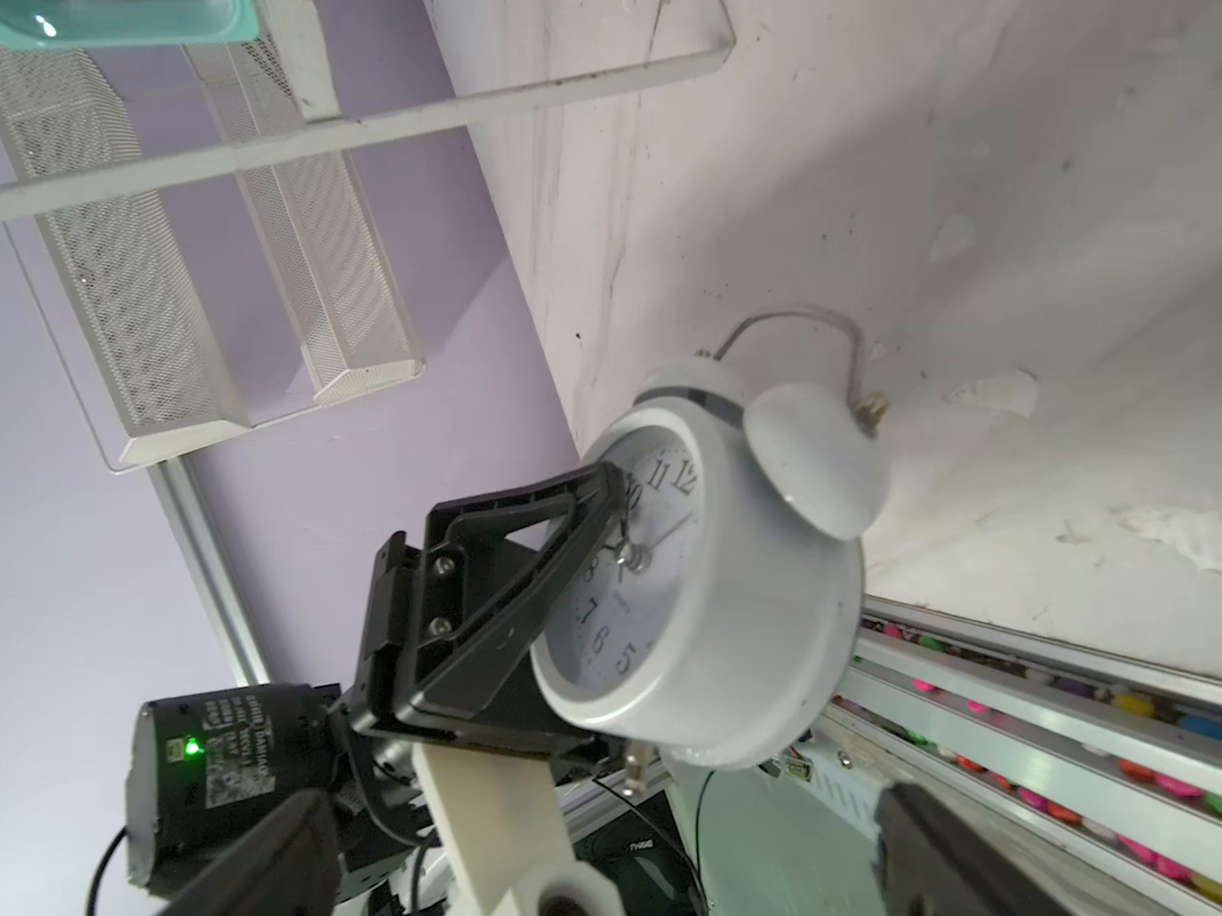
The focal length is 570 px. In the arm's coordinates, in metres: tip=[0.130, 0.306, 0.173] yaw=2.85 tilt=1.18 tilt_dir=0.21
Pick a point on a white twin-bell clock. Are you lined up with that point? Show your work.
White twin-bell clock: pixel (730, 669)
Where the gripper would land if lowered vertically: (1219, 478)
Offset right in the image ~ -0.014 m
Offset up in the image ~ -0.009 m
Image right, in the arm's axes = (cos(yaw), sin(yaw)) = (cos(2.85), sin(2.85)) = (-0.958, 0.287)
Image up, in the arm's axes = (-sin(yaw), cos(yaw)) = (-0.287, -0.958)
Move = offset right * image right + offset up * image up = -0.014 * (-0.958, 0.287) + (-0.009) * (-0.287, -0.958) = (0.016, 0.005) m
Goal = tip + move = (0.130, 0.306) + (0.016, 0.005) = (0.146, 0.311) m
Length of the move = sqrt(0.016**2 + 0.005**2) = 0.017 m
Lined up (within 0.02 m)? 0.017 < 0.02, so yes
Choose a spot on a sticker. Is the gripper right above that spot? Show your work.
Sticker: pixel (237, 736)
Where the gripper would land if lowered vertically: (1219, 478)
Offset right in the image ~ -0.088 m
Offset up in the image ~ -0.099 m
Image right, in the arm's axes = (cos(yaw), sin(yaw)) = (cos(2.85), sin(2.85)) = (-0.958, 0.287)
Image up, in the arm's axes = (-sin(yaw), cos(yaw)) = (-0.287, -0.958)
Move = offset right * image right + offset up * image up = -0.088 * (-0.958, 0.287) + (-0.099) * (-0.287, -0.958) = (0.113, 0.070) m
Goal = tip + move = (0.130, 0.306) + (0.113, 0.070) = (0.243, 0.376) m
Length of the move = sqrt(0.113**2 + 0.070**2) = 0.133 m
Lined up (within 0.02 m)? 0.133 >= 0.02, so no
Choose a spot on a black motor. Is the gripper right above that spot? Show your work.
Black motor: pixel (166, 815)
Where the gripper would land if lowered vertically: (1219, 478)
Offset right in the image ~ -0.071 m
Offset up in the image ~ -0.092 m
Image right, in the arm's axes = (cos(yaw), sin(yaw)) = (cos(2.85), sin(2.85)) = (-0.958, 0.287)
Image up, in the arm's axes = (-sin(yaw), cos(yaw)) = (-0.287, -0.958)
Move = offset right * image right + offset up * image up = -0.071 * (-0.958, 0.287) + (-0.092) * (-0.287, -0.958) = (0.094, 0.068) m
Goal = tip + move = (0.130, 0.306) + (0.094, 0.068) = (0.224, 0.374) m
Length of the move = sqrt(0.094**2 + 0.068**2) = 0.116 m
Lined up (within 0.02 m)? 0.116 >= 0.02, so no
